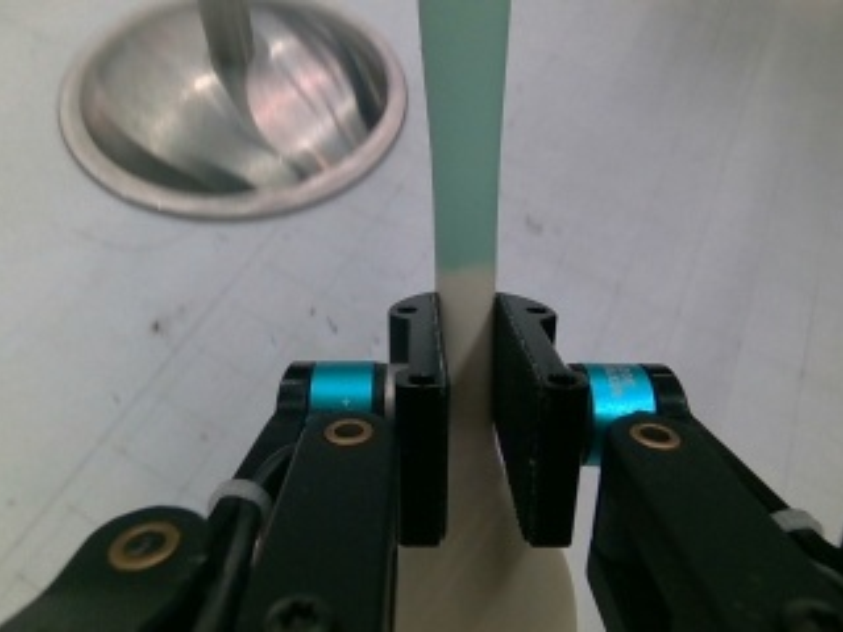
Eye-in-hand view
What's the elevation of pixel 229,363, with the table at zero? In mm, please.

0

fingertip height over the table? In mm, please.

76

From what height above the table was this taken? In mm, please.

177

